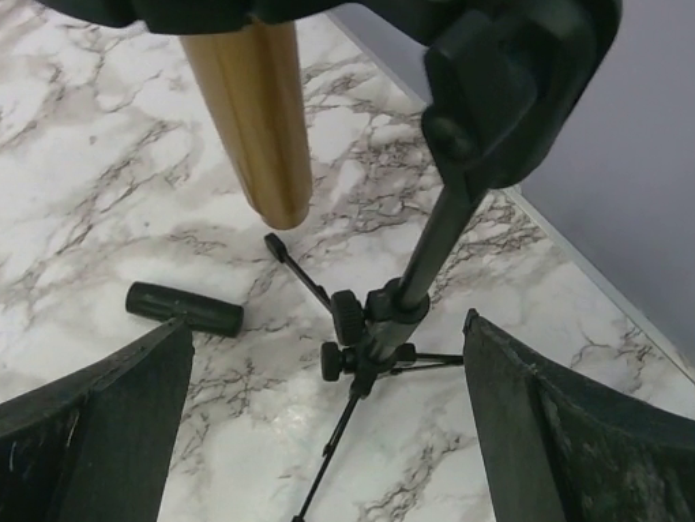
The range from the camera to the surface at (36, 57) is 42.4 cm.
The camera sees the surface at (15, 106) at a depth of 40.5 cm.
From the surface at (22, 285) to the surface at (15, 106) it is 14.8 cm.
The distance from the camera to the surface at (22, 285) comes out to 35.4 cm.
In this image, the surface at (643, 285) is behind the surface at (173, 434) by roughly 25.7 cm.
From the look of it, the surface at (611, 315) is 37.9 cm from the camera.
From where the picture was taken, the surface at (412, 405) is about 34.5 cm away.
